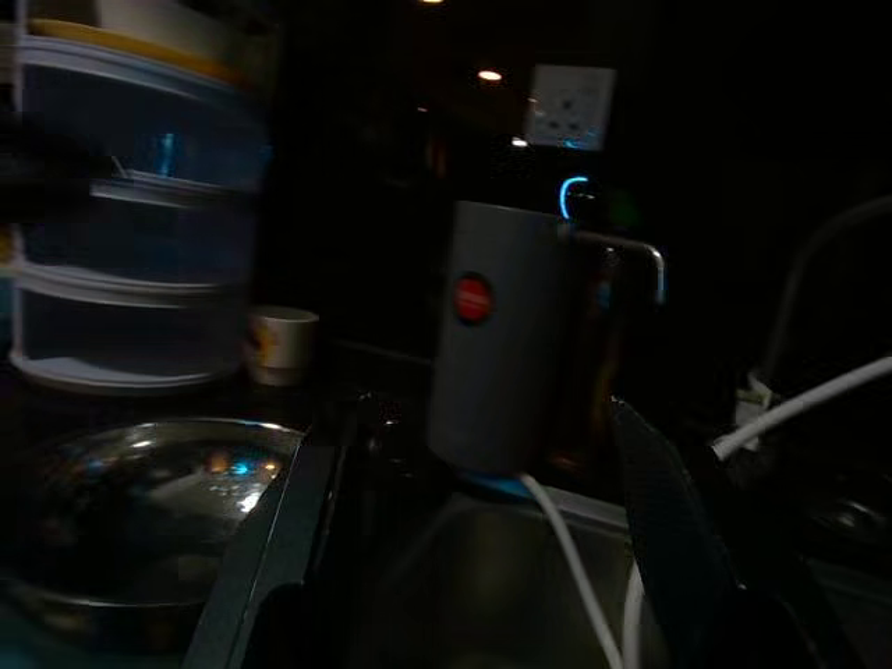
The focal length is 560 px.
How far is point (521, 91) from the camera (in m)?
0.587
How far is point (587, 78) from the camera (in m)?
0.565
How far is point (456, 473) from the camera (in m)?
0.535
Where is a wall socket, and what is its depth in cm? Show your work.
Location: (567, 112)
Endpoints: (529, 101), (608, 111)
Size in pixels = sqrt((608 - 529)**2 + (111 - 101)**2) = 80 px
Actual size ~ 8.1 cm
Depth = focal length * actual size / size in pixels = 560 * 8.1 / 80 = 56.7 cm
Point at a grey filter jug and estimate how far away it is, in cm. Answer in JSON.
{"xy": [516, 268], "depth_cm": 47.0}
